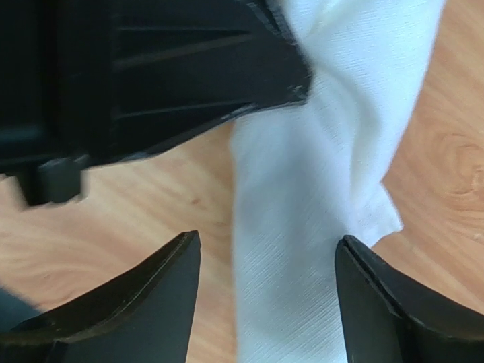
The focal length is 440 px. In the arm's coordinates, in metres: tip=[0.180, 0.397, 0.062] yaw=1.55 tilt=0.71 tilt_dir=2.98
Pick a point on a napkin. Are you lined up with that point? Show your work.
Napkin: pixel (318, 198)
Going straight down, the gripper lands at: (262, 236)
Error right in the image: about 0.020 m
Error up in the image: about 0.014 m
Image right, in the arm's axes = (cos(yaw), sin(yaw)) = (cos(1.55), sin(1.55)) = (0.021, 1.000)
Image up, in the arm's axes = (-sin(yaw), cos(yaw)) = (-1.000, 0.021)
Move = error right * image right + error up * image up = 0.020 * (0.021, 1.000) + 0.014 * (-1.000, 0.021) = (-0.014, 0.020) m
Target = tip + move = (0.180, 0.397) + (-0.014, 0.020) = (0.166, 0.417) m
Distance to move = sqrt((-0.014)^2 + 0.020^2) = 0.024 m
Lined up (within 0.02 m)? 0.024 >= 0.02, so no
